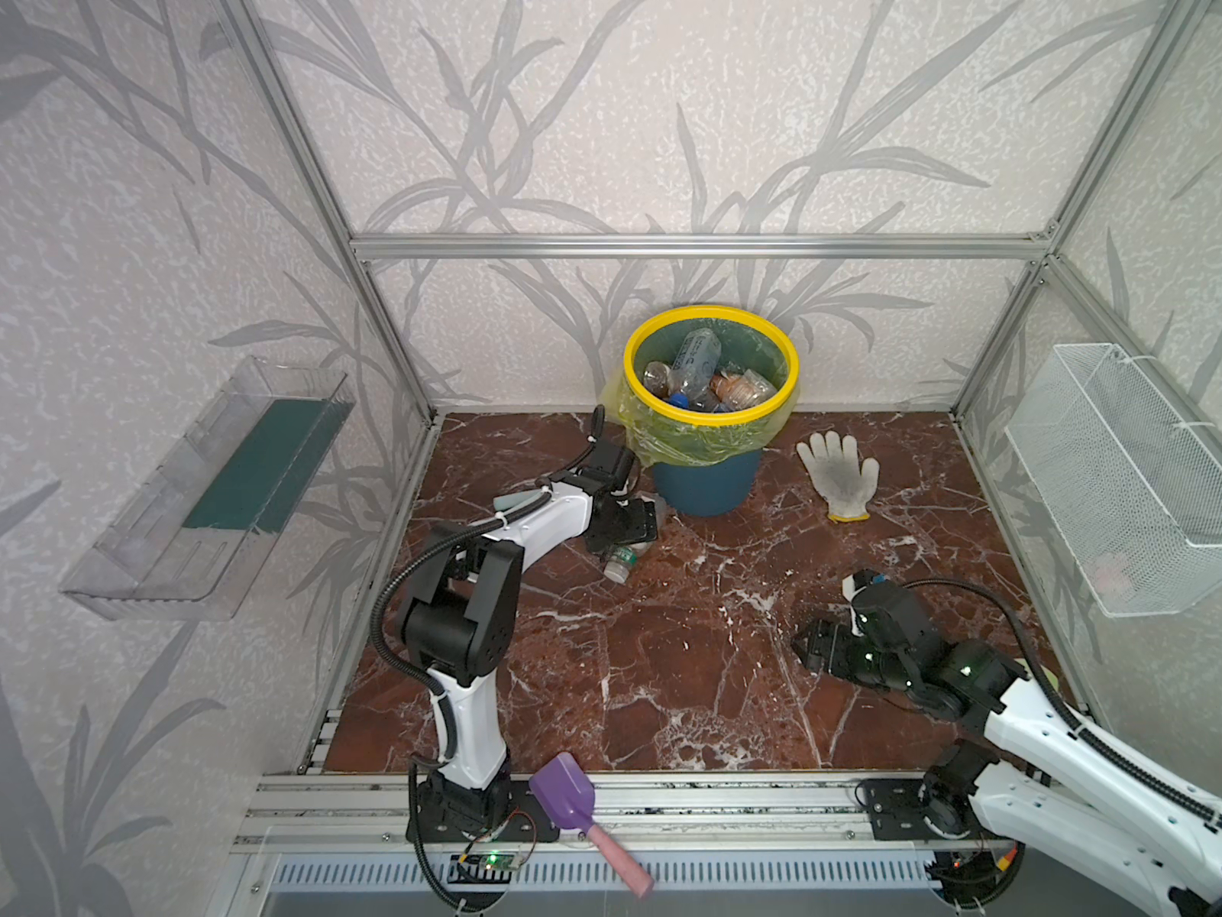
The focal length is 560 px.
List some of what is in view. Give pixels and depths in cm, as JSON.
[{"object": "brown coffee bottle", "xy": [741, 391], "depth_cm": 86.9}, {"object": "square clear bottle blue cap", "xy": [699, 353], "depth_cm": 93.7}, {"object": "green circuit board with wires", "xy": [490, 859], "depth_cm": 72.0}, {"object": "yellow plastic bin liner", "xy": [655, 439], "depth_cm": 88.0}, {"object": "teal bin with yellow rim", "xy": [708, 490], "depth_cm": 110.5}, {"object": "white wire mesh basket", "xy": [1140, 539], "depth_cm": 78.5}]
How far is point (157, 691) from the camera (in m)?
0.634
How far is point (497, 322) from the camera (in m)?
1.110
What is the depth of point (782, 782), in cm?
78.5
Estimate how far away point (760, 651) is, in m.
0.900
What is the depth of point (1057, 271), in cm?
95.5
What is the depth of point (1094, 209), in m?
0.901
